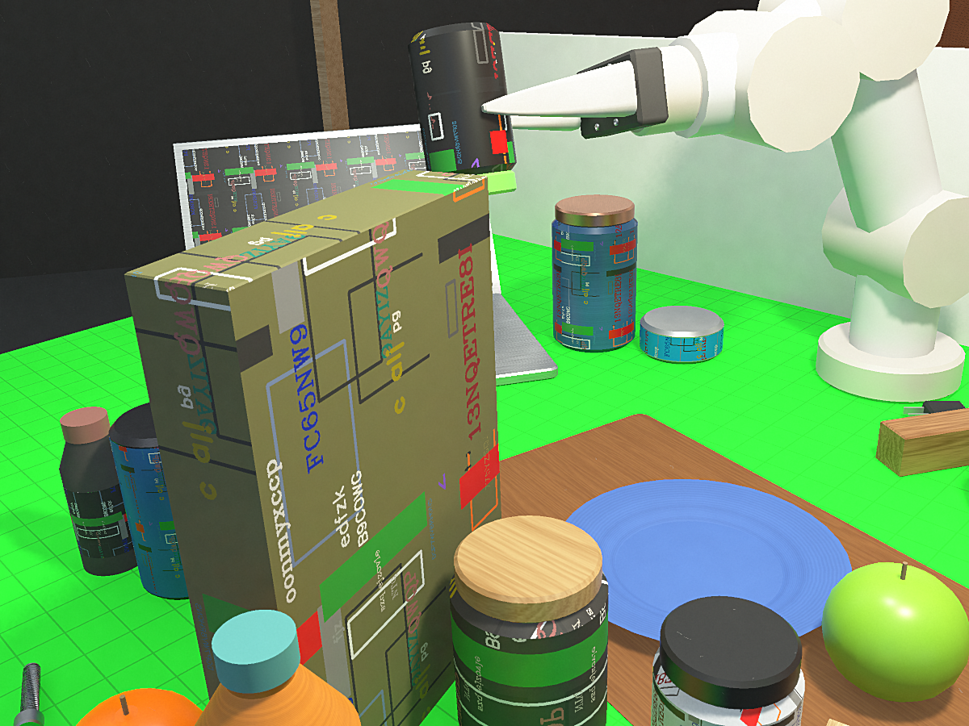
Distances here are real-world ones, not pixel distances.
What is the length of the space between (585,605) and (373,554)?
0.105 metres

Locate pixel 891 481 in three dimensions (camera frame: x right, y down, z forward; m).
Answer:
(0.315, 0.092, 0.738)

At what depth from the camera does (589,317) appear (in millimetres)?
976

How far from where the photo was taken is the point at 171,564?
62.2 centimetres

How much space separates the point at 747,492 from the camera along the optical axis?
0.704 meters

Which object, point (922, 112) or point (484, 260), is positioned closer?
point (484, 260)

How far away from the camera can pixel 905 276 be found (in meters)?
0.806

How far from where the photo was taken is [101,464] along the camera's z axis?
639mm

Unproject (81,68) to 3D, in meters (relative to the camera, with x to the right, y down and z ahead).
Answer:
(-1.482, -1.084, 3.510)

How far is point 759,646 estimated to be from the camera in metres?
0.406

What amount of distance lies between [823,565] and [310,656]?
1.181ft

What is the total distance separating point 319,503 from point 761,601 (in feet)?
1.074

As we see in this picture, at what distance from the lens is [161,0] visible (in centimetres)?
346.9

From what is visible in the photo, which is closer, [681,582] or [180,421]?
[180,421]

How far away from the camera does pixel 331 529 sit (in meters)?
0.420

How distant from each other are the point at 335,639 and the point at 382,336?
0.140m

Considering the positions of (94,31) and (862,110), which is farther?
(94,31)
